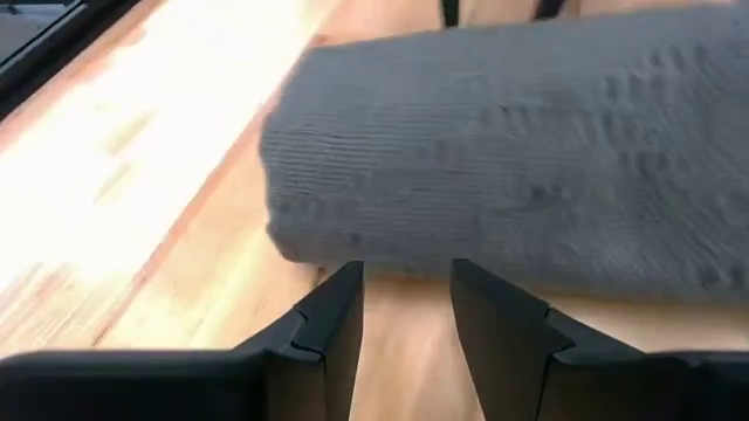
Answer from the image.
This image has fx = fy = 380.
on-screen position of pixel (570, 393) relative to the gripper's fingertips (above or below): Below
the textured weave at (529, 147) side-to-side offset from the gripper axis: Right: 3.6 centimetres
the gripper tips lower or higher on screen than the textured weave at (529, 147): Lower
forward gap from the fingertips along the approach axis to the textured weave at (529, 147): 2.0 centimetres
